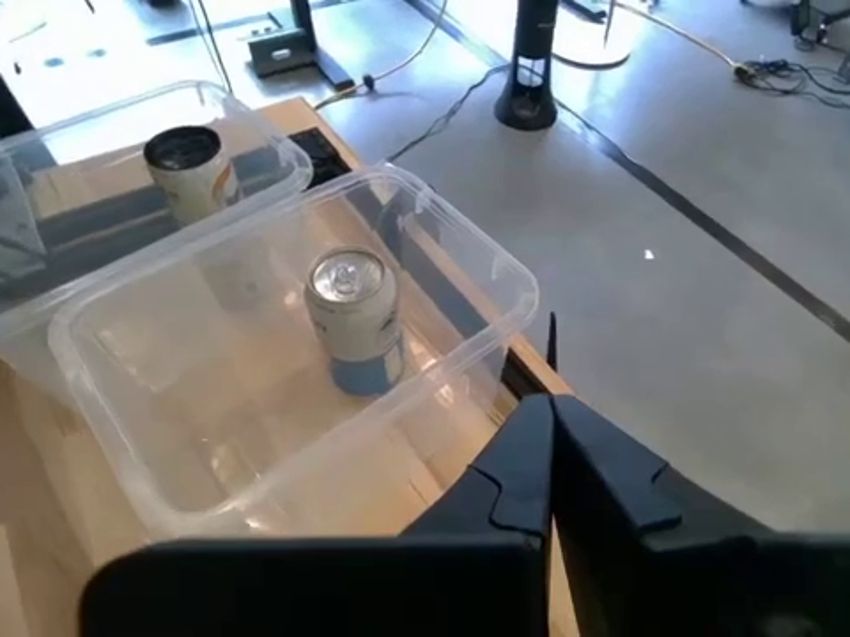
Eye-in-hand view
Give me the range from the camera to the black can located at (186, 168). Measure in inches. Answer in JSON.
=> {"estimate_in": 16.8}
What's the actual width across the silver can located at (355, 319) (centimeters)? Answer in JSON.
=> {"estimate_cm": 5.9}
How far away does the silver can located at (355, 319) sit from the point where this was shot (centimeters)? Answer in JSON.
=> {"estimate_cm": 40.6}
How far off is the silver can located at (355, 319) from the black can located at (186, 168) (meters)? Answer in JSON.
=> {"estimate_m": 0.174}
